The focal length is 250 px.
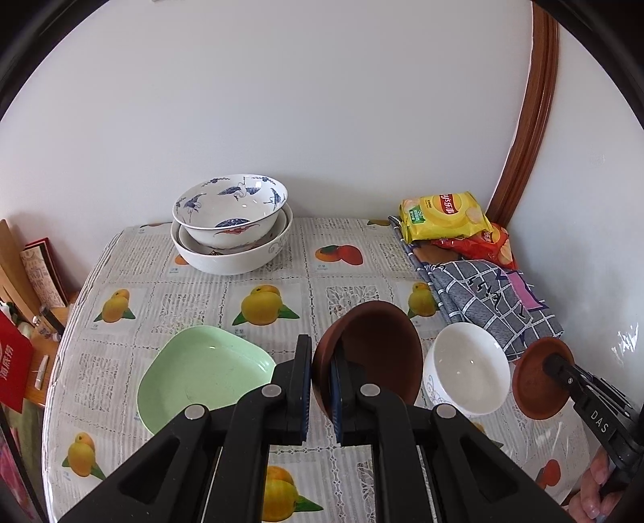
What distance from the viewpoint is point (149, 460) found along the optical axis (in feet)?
0.14

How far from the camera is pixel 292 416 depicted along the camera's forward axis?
0.07 meters

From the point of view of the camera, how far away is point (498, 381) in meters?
0.23

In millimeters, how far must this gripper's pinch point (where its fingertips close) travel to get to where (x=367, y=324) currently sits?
30

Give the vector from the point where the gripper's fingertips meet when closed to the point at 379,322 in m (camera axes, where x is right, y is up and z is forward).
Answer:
(0.034, 0.011, 0.004)

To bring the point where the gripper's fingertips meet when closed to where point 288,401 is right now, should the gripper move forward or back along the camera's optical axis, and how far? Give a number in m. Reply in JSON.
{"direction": "back", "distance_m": 0.056}

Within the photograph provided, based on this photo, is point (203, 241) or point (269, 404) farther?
point (203, 241)

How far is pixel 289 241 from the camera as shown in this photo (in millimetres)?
443

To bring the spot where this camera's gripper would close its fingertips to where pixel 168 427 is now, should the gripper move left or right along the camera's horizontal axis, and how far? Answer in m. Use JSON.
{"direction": "left", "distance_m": 0.045}

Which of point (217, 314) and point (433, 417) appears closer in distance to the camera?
point (433, 417)

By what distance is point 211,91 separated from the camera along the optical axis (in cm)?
30.7

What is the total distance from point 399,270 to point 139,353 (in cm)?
43.1

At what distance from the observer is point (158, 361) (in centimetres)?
22.3

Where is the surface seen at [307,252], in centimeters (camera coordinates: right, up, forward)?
(-1.9, 4.7, 42.4)

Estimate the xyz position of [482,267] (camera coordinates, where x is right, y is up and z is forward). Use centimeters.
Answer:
(29.6, 2.2, 37.6)

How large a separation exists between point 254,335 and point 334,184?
0.34m

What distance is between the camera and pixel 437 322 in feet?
1.14

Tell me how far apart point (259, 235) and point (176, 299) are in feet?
0.52

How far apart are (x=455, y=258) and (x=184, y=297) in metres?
0.50

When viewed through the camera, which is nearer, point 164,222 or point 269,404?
point 269,404

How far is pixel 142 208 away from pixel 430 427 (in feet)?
1.91

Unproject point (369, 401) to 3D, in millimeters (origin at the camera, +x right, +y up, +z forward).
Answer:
(17, -39, 72)

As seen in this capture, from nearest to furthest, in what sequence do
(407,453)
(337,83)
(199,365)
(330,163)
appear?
(407,453)
(199,365)
(337,83)
(330,163)

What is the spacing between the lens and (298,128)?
0.39 metres

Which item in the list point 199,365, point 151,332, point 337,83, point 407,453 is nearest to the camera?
point 407,453

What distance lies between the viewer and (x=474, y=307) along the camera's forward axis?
30.0cm

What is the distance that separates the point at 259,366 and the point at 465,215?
433mm
